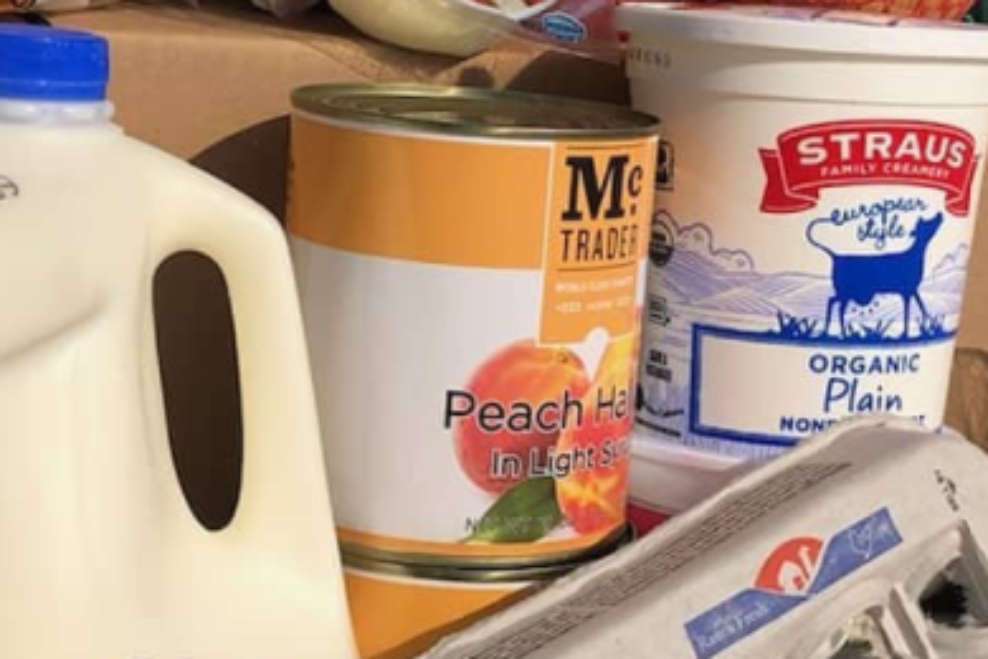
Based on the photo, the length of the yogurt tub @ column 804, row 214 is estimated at 134 mm.
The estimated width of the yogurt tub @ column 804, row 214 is 93 mm.
